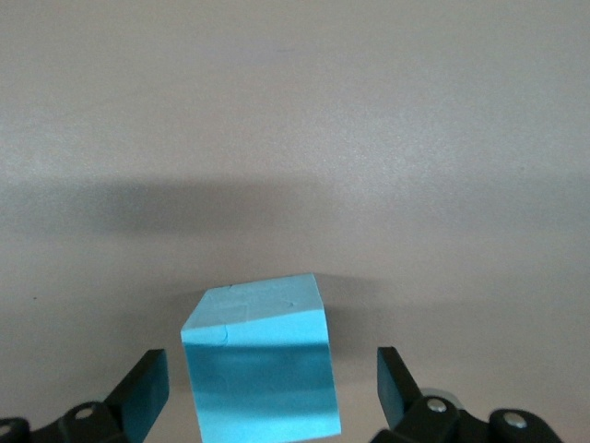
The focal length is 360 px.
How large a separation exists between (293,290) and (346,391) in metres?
0.08

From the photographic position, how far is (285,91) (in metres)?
0.19

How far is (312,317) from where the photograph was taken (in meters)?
0.15

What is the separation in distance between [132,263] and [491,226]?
208 millimetres

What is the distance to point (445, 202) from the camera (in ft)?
0.67

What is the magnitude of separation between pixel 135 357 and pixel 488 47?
0.874ft

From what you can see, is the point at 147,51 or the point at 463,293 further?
the point at 463,293

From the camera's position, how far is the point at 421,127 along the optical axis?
19.7 cm

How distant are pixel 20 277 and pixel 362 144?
208 mm

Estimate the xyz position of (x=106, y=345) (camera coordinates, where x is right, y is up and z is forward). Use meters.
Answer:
(-0.112, -0.072, 0.208)

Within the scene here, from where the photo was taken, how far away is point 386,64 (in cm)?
19.3

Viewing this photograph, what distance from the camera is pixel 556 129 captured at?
0.20 m

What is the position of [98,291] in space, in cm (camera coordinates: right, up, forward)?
(-11.5, -3.9, 20.4)

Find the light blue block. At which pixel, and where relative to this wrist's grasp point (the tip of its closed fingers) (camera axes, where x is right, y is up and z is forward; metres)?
(259, 365), offset (-0.005, 0.000, -0.015)

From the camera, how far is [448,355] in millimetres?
214

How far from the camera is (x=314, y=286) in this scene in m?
0.18
